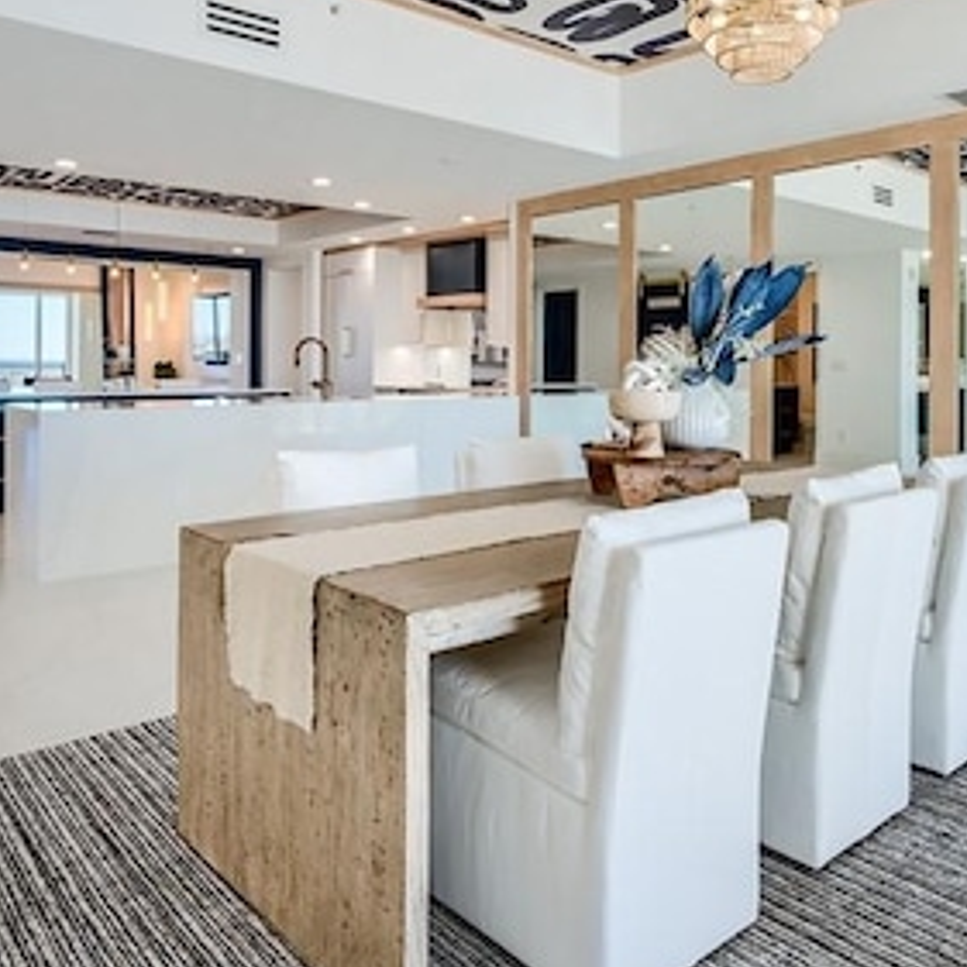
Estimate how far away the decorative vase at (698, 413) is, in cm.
290.6
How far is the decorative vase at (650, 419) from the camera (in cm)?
277.3
